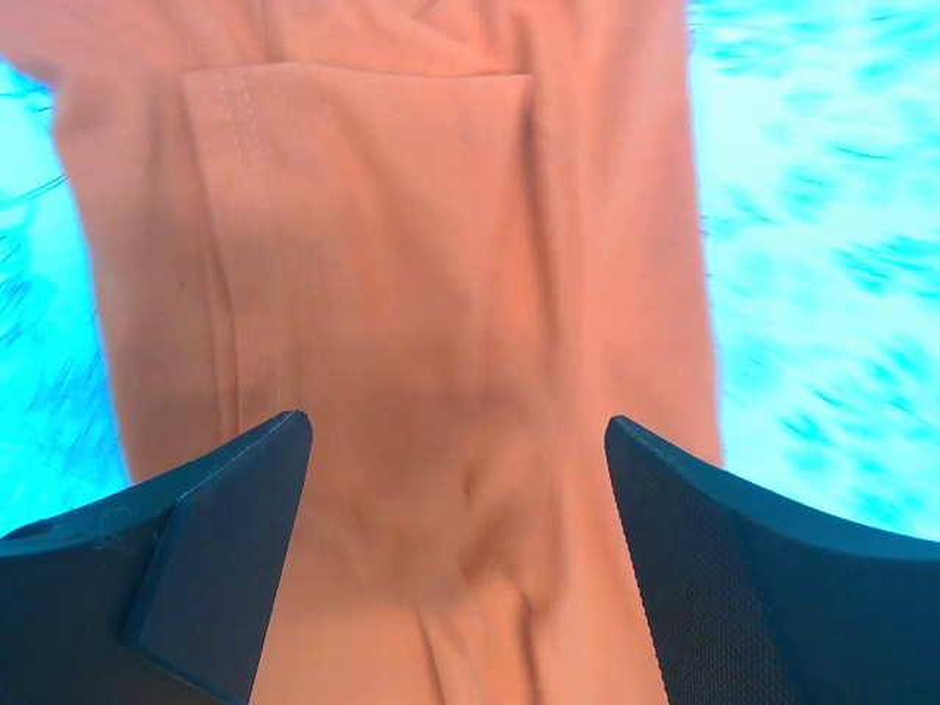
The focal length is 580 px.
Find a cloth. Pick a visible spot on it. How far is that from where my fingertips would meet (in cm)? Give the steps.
Where the fingertips would meet: at (453, 427), depth ≈ 14.9 cm
Cloth: at (384, 216), depth ≈ 20.0 cm
Ahead = object depth - fingertip depth = 20.0 - 14.9 = 5.1 cm
Right of the fingertips ≈ -2.4 cm
Down from the fingertips ≈ -6.7 cm
Distance = sqrt(ahead^2 + right^2 + down^2) = sqrt(5.1^2 + (-2.4)^2 + (-6.7)^2) = 8.8 cm
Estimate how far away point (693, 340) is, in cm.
23.1
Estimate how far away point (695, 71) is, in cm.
22.0
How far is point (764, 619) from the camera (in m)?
0.072
